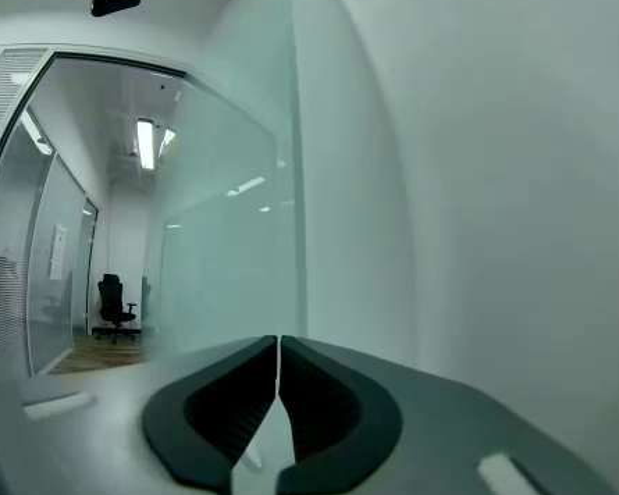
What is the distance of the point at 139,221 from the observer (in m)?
2.846

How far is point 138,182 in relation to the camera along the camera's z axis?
9.268 ft

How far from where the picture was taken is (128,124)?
1.961 m

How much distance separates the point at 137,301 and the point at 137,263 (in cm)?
62.9

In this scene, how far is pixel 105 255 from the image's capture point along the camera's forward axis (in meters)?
2.456

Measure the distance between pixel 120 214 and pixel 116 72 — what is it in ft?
7.250

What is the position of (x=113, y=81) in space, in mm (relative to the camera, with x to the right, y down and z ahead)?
(-2127, -1863, 1350)

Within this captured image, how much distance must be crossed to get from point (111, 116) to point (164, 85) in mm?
922

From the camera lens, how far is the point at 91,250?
2217 millimetres

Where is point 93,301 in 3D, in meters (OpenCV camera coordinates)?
(-3.308, 0.882, 2.260)

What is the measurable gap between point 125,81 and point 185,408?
3075mm

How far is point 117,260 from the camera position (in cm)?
259.7

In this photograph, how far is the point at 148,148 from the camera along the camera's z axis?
1.864 meters

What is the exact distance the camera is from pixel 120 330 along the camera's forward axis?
7.799 ft

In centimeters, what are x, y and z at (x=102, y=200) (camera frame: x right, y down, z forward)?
(-320.9, -71.5, 233.9)

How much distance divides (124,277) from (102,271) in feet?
1.233

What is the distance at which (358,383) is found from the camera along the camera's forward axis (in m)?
0.069
